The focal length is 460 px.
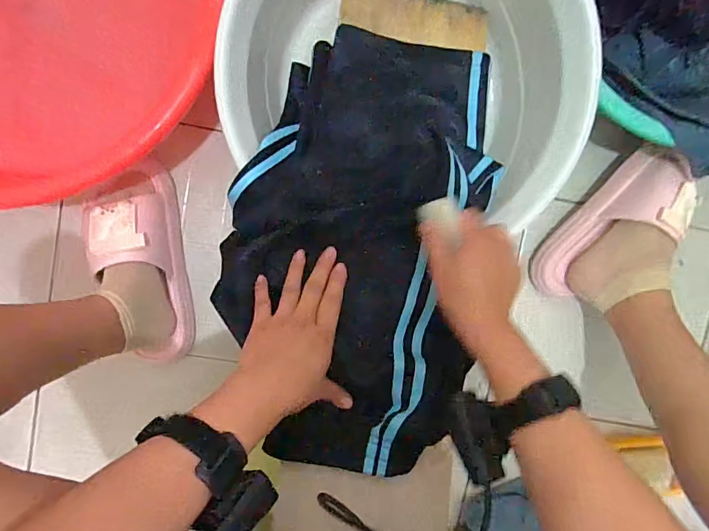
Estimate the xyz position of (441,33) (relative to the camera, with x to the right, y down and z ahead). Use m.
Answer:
(0.095, -0.254, 0.496)

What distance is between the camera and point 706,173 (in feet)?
1.61

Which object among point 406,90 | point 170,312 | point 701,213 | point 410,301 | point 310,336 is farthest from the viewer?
point 701,213

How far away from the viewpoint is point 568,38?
0.44 meters

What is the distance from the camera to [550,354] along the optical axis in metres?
0.69

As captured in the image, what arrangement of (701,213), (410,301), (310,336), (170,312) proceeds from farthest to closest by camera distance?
(701,213) > (170,312) > (410,301) > (310,336)

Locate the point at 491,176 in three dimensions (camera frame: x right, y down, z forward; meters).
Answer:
(0.141, -0.092, 0.467)

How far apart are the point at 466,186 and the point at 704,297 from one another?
474 mm

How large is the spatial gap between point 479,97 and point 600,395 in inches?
17.40

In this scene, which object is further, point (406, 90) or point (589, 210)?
point (589, 210)

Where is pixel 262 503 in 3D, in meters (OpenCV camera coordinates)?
(-0.067, 0.173, 0.331)

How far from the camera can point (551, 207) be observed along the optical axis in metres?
0.63

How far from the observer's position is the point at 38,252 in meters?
0.55

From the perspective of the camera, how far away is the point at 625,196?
0.56 m

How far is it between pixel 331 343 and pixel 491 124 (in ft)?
1.13

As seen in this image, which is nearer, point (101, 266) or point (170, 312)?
point (101, 266)

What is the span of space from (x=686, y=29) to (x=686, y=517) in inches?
20.10

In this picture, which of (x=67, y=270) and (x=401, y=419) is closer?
(x=401, y=419)

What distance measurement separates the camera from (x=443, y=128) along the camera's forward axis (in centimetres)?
47.8

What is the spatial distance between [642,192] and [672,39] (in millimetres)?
175

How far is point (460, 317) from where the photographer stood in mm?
370

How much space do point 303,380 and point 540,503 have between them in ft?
0.62

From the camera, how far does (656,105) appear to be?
0.52m
